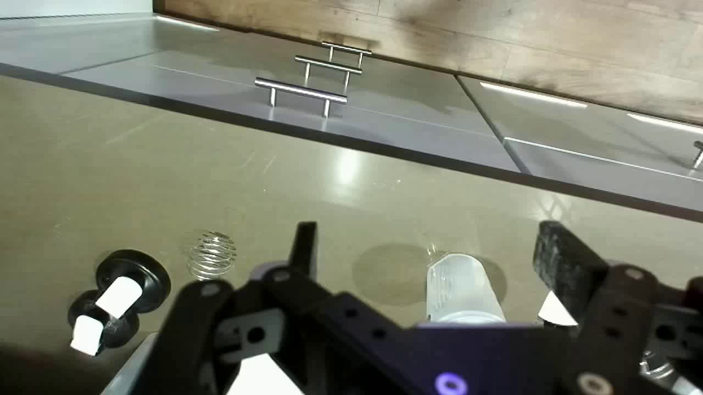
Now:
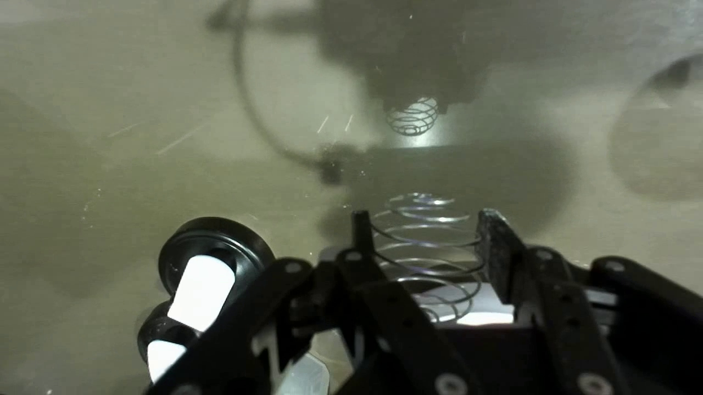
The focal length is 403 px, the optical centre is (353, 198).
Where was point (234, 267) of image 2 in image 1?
[142, 285]
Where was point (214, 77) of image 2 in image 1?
[155, 184]
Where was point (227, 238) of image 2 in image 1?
[142, 266]
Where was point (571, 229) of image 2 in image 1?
hidden
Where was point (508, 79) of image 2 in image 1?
hidden
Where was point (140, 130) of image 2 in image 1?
[104, 196]
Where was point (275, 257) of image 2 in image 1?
[171, 280]
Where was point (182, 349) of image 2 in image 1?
[101, 325]
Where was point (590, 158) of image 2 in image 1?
[342, 272]
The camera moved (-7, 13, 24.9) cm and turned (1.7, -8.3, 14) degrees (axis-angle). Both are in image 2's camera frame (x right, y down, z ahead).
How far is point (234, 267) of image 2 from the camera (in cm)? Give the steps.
Same point in image 1: (142, 285)
Lens distortion: small
Without the rotation = (142, 285) rotated by (-1.7, 8.3, -14) degrees = (236, 331)
Parallax in y = 331 − 267 = 64 px
Pixels from centre = 331 − 198 = 133 px
Depth = (focal length × move down − pixels from centre × move ahead) ÷ parallax = (403 × 13 − 133 × 24.9) ÷ 64 = (5239 − 3311.7) ÷ 64 = 1927.3 ÷ 64 = 30.1 cm
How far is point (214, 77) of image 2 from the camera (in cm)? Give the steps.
Same point in image 1: (155, 184)
Lens distortion: small
Without the rotation = (155, 184) rotated by (-1.7, 8.3, -14) degrees = (226, 235)
Parallax in y = 235 − 77 = 158 px
Pixels from centre = 235 − 198 = 37 px
Depth = (focal length × move down − pixels from centre × move ahead) ÷ parallax = (403 × 13 − 37 × 24.9) ÷ 158 = (5239 − 921.3) ÷ 158 = 4317.7 ÷ 158 = 27.3 cm
